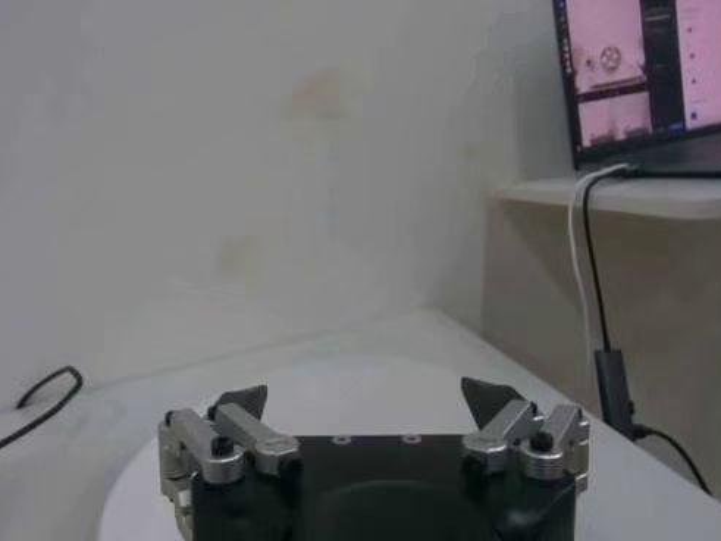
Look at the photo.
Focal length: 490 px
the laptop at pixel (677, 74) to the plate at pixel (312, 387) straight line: 0.66 m
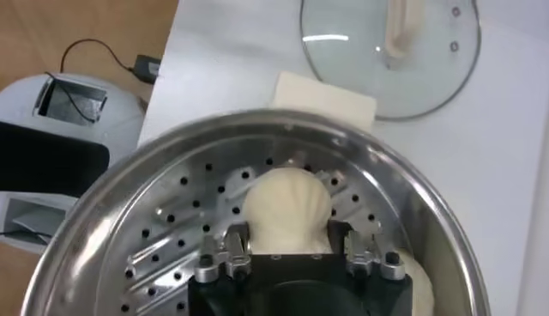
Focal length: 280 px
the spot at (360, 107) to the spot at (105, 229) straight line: 0.22 m
